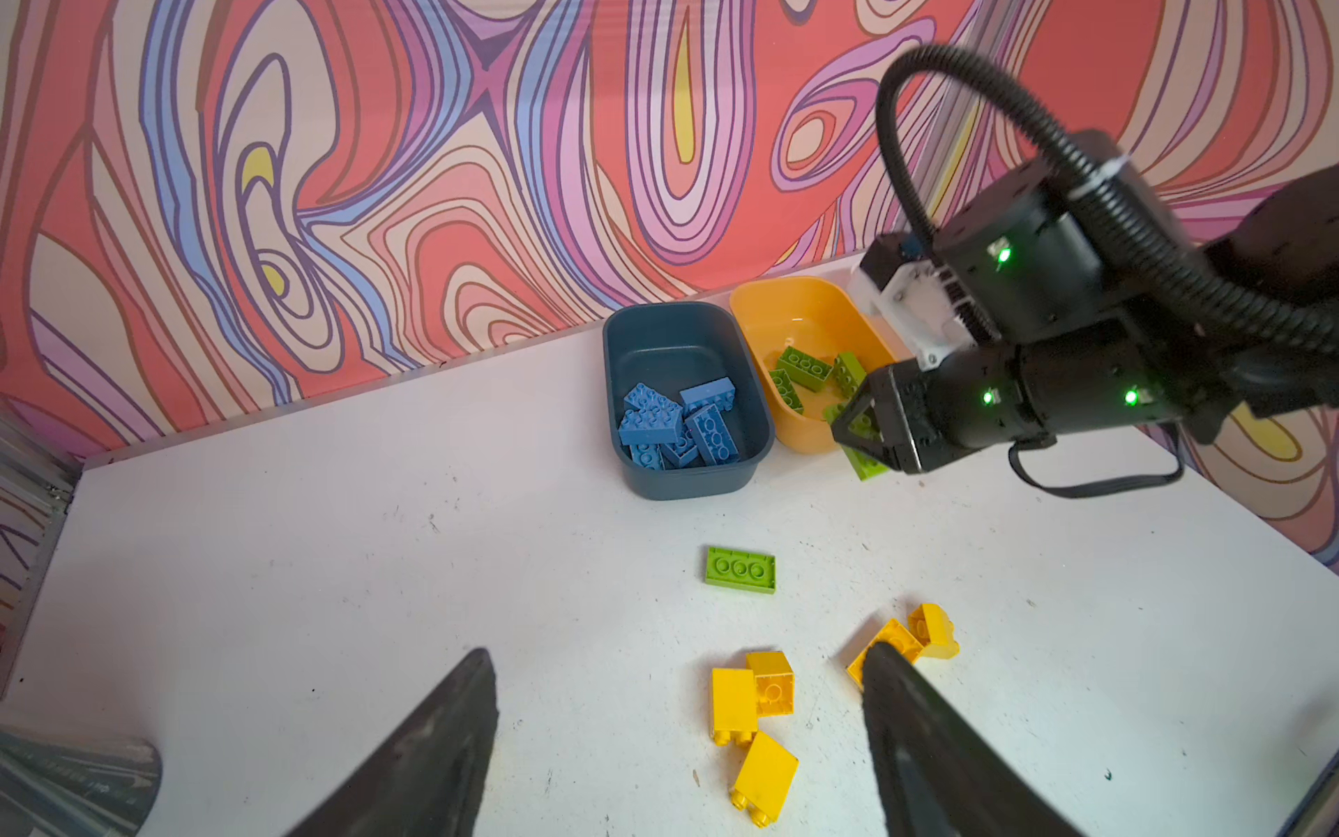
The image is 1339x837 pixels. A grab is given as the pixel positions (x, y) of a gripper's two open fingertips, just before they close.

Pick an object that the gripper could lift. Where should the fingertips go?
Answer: [[738, 604], [740, 545]]

